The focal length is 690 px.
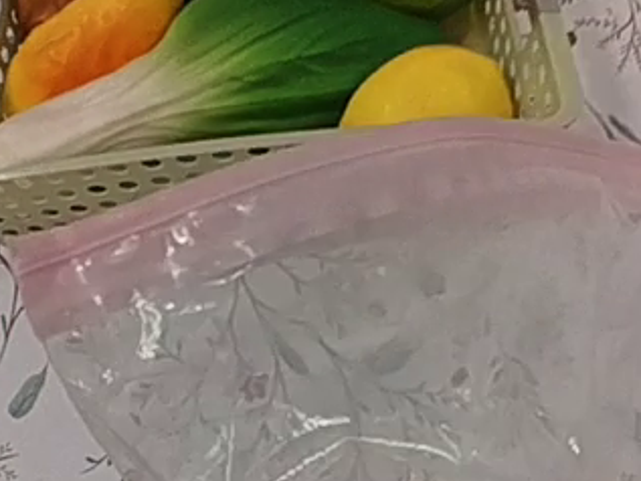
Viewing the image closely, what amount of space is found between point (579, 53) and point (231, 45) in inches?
8.06

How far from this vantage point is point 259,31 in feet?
1.053

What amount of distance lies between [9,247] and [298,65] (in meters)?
0.174

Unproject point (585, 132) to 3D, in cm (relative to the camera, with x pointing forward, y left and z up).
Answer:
(35.7, -14.3, 6.2)

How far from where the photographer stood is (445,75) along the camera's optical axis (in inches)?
11.65

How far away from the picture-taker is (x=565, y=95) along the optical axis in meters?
0.267

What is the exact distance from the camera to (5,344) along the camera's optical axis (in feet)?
1.055

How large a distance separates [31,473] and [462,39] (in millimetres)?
313

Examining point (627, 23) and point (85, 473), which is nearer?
point (85, 473)

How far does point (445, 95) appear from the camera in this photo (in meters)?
0.292

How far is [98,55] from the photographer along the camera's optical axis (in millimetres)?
326

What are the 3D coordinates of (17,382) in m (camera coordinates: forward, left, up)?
(0.313, 0.151, -0.065)

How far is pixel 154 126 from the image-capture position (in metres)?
0.313

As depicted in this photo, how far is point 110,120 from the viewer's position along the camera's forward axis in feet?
1.009

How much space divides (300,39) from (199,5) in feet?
0.185

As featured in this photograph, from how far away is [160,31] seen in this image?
1.096ft

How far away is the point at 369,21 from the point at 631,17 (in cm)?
18.7

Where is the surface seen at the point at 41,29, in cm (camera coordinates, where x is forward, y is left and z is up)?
(33.0, 14.6, 11.0)

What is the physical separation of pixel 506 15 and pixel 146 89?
18.2 centimetres
